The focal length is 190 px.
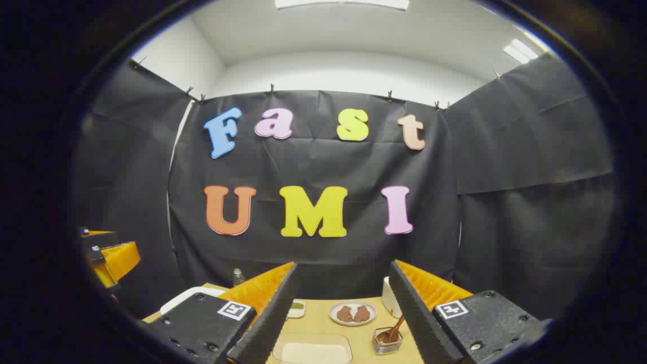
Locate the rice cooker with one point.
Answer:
(187,295)

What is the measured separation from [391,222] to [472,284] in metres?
0.739

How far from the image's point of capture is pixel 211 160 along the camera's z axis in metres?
0.898

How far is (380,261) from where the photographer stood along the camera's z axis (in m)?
0.905

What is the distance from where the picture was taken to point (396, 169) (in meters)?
1.047

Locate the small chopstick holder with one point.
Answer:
(387,347)

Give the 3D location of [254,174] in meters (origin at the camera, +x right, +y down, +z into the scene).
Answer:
(-0.384, -0.048, 0.969)

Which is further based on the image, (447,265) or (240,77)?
(240,77)

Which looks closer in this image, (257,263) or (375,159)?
(257,263)

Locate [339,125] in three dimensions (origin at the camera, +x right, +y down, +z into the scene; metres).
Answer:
(0.094, -0.401, 1.081)

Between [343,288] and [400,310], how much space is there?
0.435 m

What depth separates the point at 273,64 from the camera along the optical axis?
1.186m

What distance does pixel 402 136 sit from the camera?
1.097 meters

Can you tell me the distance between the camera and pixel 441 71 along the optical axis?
1345mm

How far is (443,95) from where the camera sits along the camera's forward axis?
4.094ft

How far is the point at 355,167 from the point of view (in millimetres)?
1031

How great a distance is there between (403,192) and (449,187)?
36.2cm

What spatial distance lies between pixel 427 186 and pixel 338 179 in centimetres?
57.3
